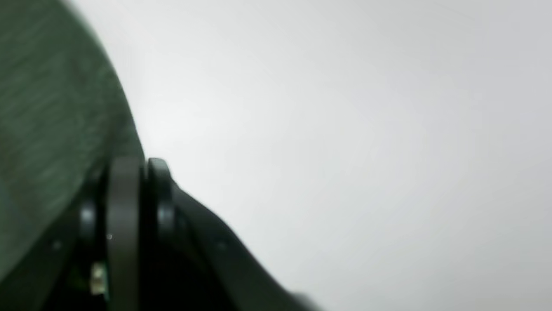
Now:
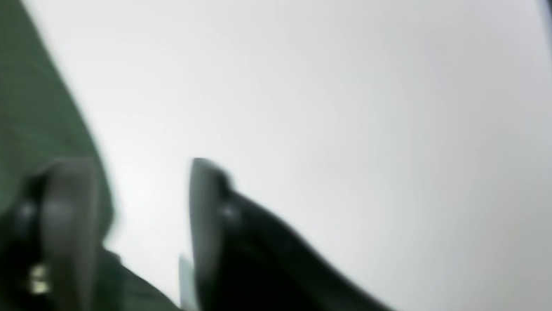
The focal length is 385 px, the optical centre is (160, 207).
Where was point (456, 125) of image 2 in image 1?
out of view
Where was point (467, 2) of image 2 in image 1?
out of view
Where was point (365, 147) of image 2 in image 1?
out of view
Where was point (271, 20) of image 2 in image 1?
out of view
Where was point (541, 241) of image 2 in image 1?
out of view
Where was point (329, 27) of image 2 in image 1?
out of view
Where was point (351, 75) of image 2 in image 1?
out of view
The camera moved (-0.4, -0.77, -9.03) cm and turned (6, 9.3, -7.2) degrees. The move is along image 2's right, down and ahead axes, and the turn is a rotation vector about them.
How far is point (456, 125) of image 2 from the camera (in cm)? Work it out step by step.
In image 1: out of view, so can't triangulate
Depth by eye ≈ 25.3 cm
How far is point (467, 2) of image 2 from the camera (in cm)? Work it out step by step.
In image 1: out of view, so can't triangulate
Depth by eye ≈ 27.4 cm
